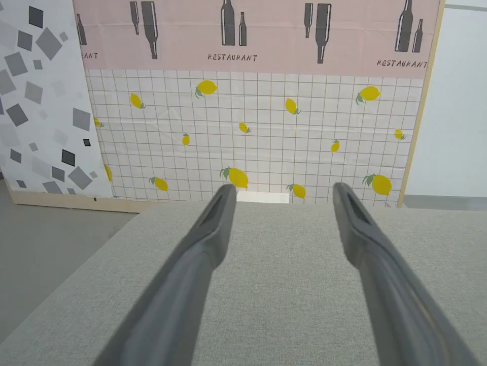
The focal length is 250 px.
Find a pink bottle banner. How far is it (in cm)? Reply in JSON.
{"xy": [265, 31], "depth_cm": 81.0}
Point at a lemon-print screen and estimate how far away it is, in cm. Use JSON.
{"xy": [255, 132], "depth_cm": 93.9}
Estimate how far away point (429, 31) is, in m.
0.791
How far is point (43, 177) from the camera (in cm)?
105.8
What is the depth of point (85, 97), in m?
0.915
